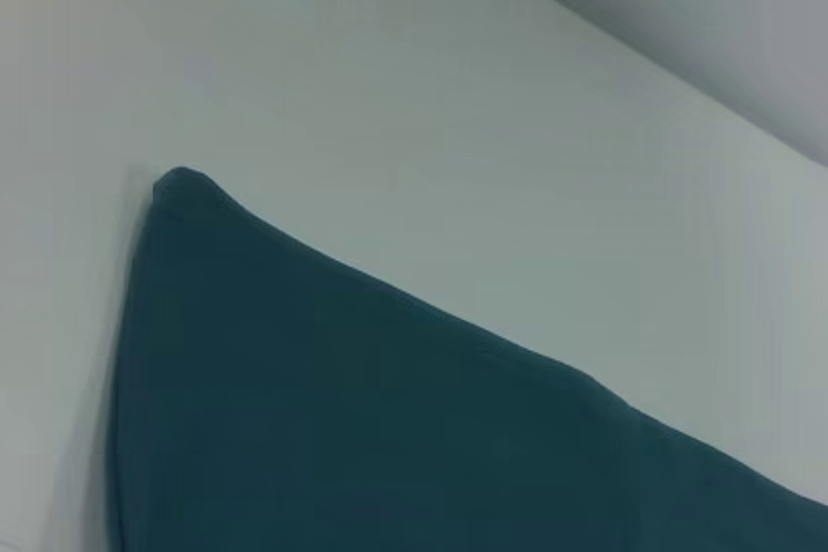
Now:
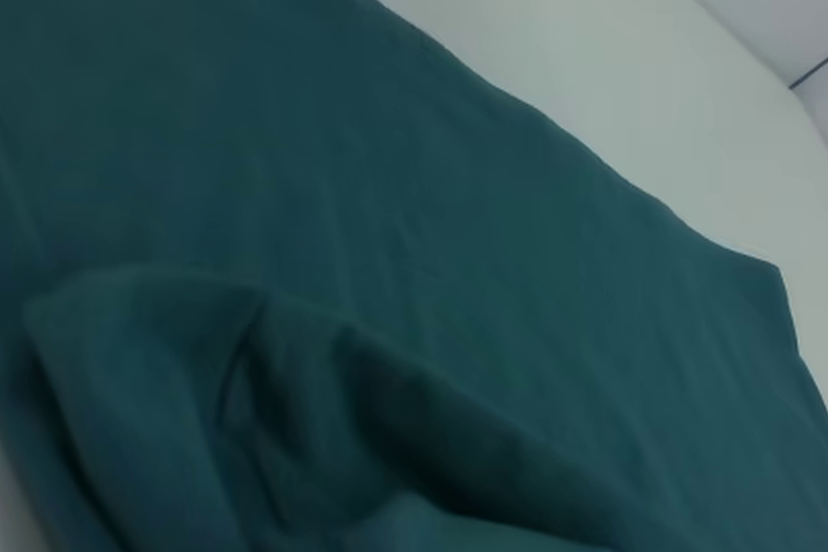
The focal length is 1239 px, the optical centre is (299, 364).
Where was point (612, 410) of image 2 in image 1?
out of view
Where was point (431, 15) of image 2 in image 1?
[713, 413]
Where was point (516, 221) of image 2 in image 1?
out of view
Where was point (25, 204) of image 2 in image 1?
out of view
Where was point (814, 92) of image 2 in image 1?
out of view
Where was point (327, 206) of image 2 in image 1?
out of view
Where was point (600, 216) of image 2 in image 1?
out of view
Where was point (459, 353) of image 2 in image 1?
out of view
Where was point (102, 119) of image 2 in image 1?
out of view
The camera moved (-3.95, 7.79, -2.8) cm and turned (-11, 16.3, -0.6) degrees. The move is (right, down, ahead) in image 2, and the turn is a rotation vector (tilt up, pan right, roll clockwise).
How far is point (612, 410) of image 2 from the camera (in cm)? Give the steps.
Same point in image 1: out of view, so can't triangulate
Estimated depth ≈ 46.2 cm
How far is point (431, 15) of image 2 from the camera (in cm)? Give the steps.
Same point in image 1: (713, 413)
Lens distortion: small
Corrected for the turn = (713, 413) rotated by (11, -16.3, 0.6) degrees = (348, 178)
Parallax in y = 178 - 15 = 163 px
Pixels from centre = 178 - 364 = -186 px
Depth = (focal length · move down - pixels from centre · move ahead) / parallax = (1239 · 7.79 - (-186) · (-2.8)) / 163 = (9651.81 - 520.8) / 163 = 9131.01 / 163 = 56.0 cm
